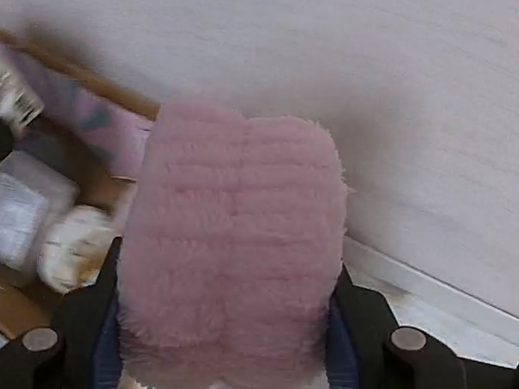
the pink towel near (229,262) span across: 47 mm.
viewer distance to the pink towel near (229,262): 94 mm.
